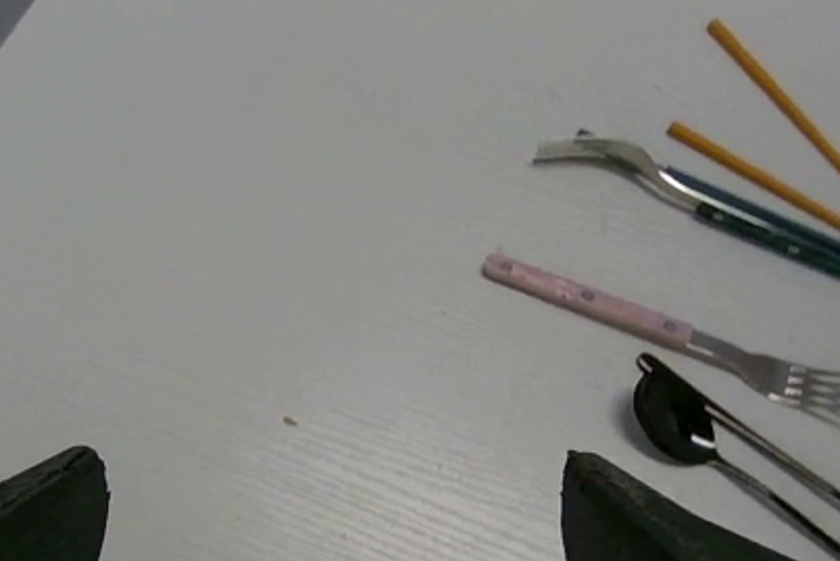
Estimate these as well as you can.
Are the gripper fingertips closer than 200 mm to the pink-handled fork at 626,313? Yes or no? no
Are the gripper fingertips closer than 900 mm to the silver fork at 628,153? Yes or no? yes
